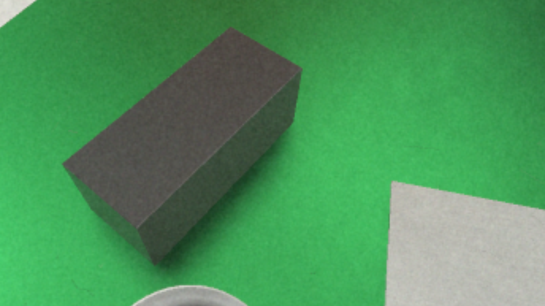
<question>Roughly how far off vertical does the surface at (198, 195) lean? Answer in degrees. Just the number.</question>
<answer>0</answer>
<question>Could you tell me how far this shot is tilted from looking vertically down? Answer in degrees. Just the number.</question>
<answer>33</answer>
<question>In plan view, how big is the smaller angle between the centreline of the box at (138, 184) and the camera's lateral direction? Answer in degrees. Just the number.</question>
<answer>52</answer>
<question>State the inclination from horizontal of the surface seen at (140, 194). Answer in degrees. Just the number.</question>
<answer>0</answer>
